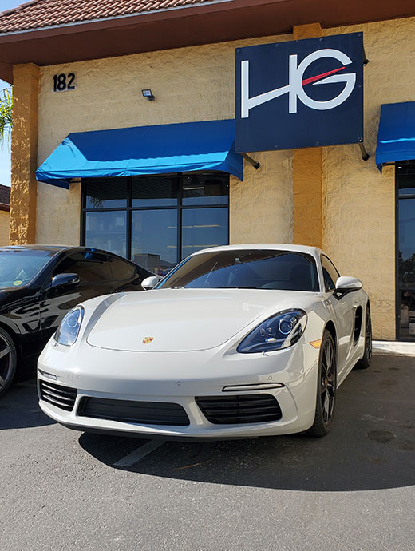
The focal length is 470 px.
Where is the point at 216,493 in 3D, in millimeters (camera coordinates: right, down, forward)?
(48, 1131, 2451)

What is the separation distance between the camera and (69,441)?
10.5 feet

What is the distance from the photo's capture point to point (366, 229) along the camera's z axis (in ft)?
27.1

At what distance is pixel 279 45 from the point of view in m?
7.83

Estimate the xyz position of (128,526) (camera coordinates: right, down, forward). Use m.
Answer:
(-0.36, 1.14, 2.15)

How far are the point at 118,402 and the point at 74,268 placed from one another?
3.17 m

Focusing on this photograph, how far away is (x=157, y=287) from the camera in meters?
4.21

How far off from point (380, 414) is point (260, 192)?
18.7ft

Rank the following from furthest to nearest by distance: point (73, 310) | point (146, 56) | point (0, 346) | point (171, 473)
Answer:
point (146, 56) → point (0, 346) → point (73, 310) → point (171, 473)

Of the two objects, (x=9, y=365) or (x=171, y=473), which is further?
(x=9, y=365)

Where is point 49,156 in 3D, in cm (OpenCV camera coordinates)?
(-316, -237, 948)

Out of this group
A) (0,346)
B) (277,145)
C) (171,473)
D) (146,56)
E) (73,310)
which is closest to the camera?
(171,473)

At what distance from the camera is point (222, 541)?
2033 millimetres

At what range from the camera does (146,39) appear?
9.28 m

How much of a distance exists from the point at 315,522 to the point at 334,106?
6717 millimetres

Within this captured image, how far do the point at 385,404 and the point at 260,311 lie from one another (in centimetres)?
190

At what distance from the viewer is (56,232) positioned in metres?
10.4

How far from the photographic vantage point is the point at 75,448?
10.1 feet

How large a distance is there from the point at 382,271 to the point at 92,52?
288 inches

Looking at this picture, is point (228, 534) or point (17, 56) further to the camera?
point (17, 56)

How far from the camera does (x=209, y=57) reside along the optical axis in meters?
9.34

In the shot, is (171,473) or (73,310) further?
(73,310)

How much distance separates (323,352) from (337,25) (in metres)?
7.51
